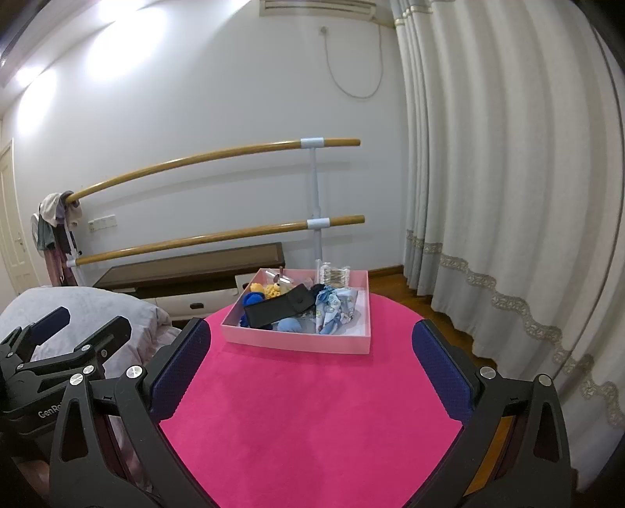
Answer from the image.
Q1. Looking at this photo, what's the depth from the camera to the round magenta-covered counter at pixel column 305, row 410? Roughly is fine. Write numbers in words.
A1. twelve inches

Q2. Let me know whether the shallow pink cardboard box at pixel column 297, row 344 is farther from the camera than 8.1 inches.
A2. yes

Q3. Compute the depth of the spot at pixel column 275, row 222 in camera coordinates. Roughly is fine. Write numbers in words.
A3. sixty-five inches

